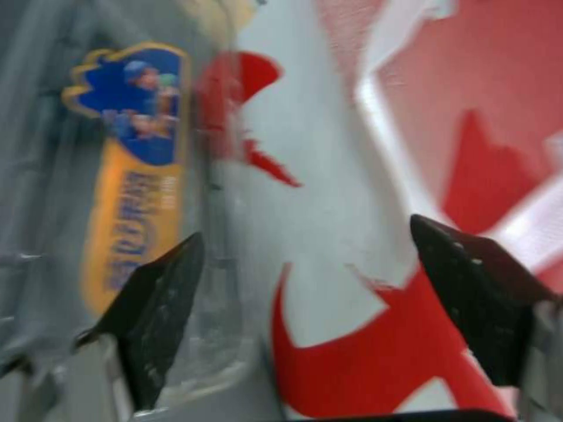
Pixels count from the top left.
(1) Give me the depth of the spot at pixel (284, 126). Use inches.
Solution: 8.8 inches
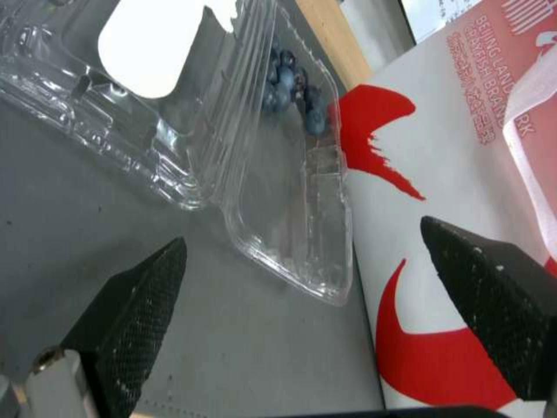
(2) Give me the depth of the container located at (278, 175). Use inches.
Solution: 9.5 inches
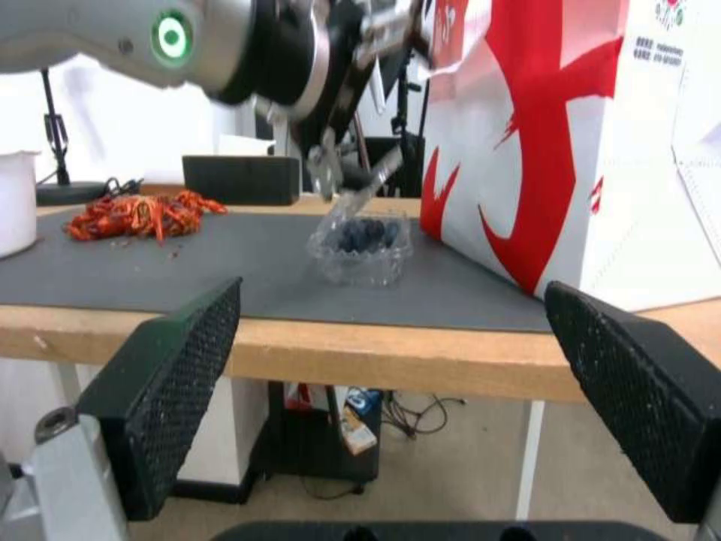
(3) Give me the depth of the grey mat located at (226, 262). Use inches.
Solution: 16.6 inches
